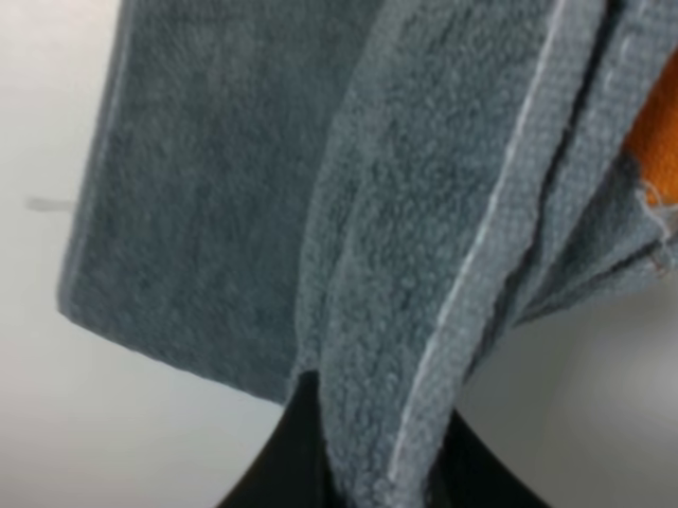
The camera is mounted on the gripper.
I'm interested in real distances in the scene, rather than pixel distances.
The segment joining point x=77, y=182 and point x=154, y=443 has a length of 110 millimetres.
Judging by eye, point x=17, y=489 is 271 millimetres from the camera.
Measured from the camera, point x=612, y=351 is 262 millimetres away.
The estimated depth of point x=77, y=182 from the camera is 251 millimetres.
